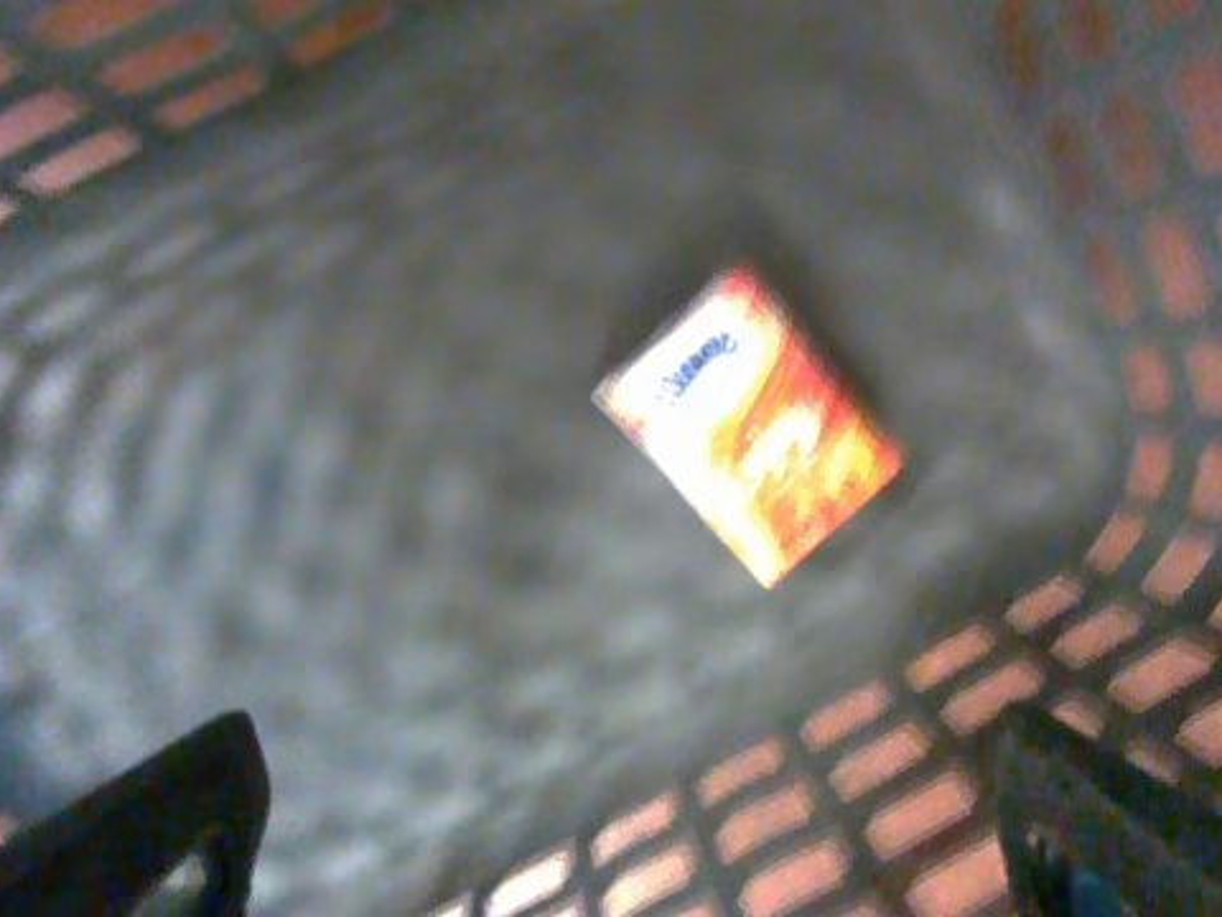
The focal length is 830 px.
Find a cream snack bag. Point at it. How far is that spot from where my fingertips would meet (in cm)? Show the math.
Where the fingertips would meet: pixel (625, 752), depth ≈ 9.5 cm
Cream snack bag: pixel (729, 403), depth ≈ 22.5 cm
Ahead = object depth - fingertip depth = 22.5 - 9.5 = 13.0 cm
Right of the fingertips ≈ 2.7 cm
Down from the fingertips ≈ -4.9 cm
Total distance = √(ahead² + right² + down²) = √(13.0² + 2.7² + (-4.9)²) = 14.2 cm
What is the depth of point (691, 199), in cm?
23.6
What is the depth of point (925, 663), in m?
0.244
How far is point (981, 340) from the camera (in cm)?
25.0
